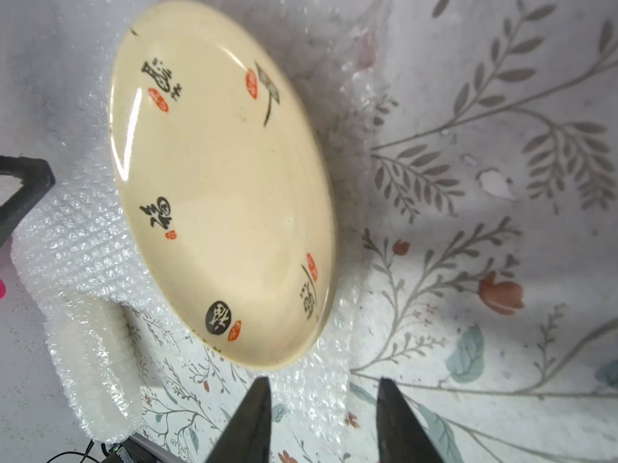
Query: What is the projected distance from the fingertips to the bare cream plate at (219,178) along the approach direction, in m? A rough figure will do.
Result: Approx. 0.07 m.
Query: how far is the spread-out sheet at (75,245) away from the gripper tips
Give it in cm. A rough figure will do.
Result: About 27 cm straight-line.
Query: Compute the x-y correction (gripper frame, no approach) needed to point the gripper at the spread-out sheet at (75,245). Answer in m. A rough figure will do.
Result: Move the gripper 0.21 m to the left and 0.05 m down.
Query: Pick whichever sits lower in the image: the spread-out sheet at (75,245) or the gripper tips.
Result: The gripper tips are lower in the image.
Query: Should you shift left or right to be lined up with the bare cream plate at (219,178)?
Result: Easy: left.
